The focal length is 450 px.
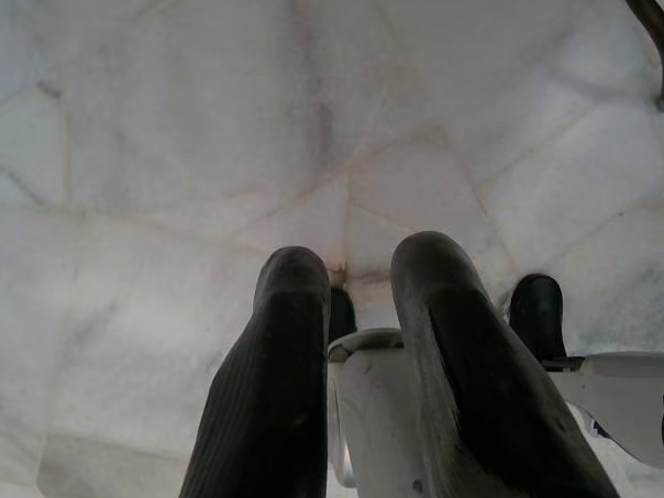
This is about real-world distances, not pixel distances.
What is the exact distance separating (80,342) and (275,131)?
40.5 cm

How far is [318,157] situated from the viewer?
61.9 cm

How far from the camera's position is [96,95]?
1.984 ft

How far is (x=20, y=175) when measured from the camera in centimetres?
61.4

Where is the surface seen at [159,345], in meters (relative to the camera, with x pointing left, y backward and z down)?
(0.245, -0.641, 0.137)

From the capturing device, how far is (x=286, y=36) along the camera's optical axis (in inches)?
23.69

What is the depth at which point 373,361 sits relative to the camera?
21.5 cm

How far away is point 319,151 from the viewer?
618 mm

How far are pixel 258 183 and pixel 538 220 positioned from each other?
39.6 cm

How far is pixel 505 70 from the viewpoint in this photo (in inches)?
24.20

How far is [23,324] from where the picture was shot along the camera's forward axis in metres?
0.63

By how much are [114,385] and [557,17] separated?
80.4 cm

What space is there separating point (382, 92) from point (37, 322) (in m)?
0.58

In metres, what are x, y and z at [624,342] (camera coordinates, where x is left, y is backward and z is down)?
(-0.427, -0.659, 0.136)
